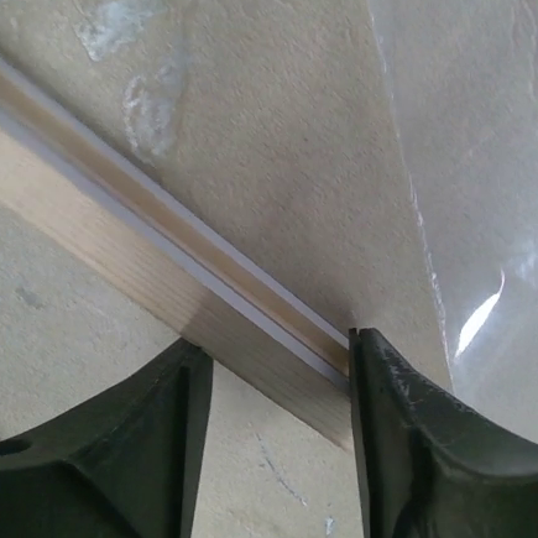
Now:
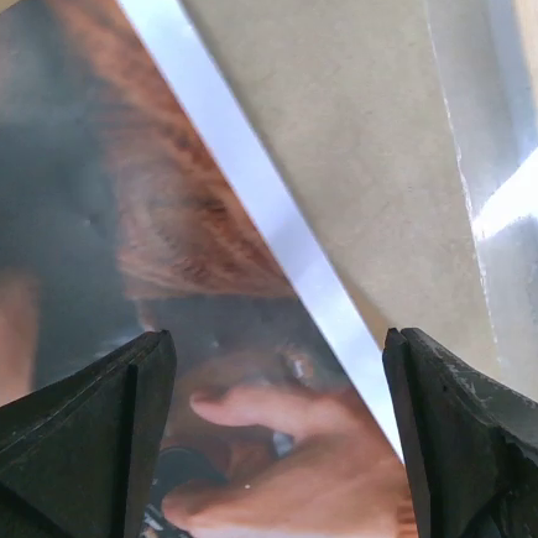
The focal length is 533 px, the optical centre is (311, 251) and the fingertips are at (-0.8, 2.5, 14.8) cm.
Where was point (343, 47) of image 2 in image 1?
[44, 355]
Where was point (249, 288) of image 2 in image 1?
out of view
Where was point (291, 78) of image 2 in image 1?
out of view
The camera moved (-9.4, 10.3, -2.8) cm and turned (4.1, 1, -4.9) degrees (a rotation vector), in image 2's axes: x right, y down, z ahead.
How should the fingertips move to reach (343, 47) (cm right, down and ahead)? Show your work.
In image 1: (44, 355)
Lens distortion: small
With the camera's turn undone = (44, 355) rotated by (-4.1, -1, 4.9) degrees = (18, 372)
Parallax in x = 18 - 343 = -325 px
Pixels from centre = 18 - 311 = -293 px
Depth = (focal length * move right - pixels from centre * move ahead) / parallax = (533 * (-9.4) - (-293) * (-2.8)) / (-325) = (-5010.2 - 820.4) / (-325) = -5830.6 / (-325) = 17.9 cm
Right of the camera = (x - centre x) * depth / focal length = (343 - 311) * 17.9 / 533 = 1.1 cm
Down from the camera = (y - centre y) * depth / focal length = (47 - 251) * 17.9 / 533 = -6.9 cm
From the fingertips = (right, down, depth) - fingertips = (1.1, -6.9, 17.9) - (-0.8, 2.5, 14.8) = (1.9, -9.4, 3.1) cm
Between the fingers? no
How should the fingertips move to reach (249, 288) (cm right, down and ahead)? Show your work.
In image 1: out of view, so can't triangulate
Depth by eye: about 20.2 cm
Right of the camera = (x - centre x) * depth / focal length = (249 - 311) * 20.2 / 533 = -2.3 cm
Down from the camera = (y - centre y) * depth / focal length = (288 - 251) * 20.2 / 533 = 1.4 cm
From the fingertips = (right, down, depth) - fingertips = (-2.3, 1.4, 20.2) - (-0.8, 2.5, 14.8) = (-1.5, -1.1, 5.4) cm
Between the fingers? no
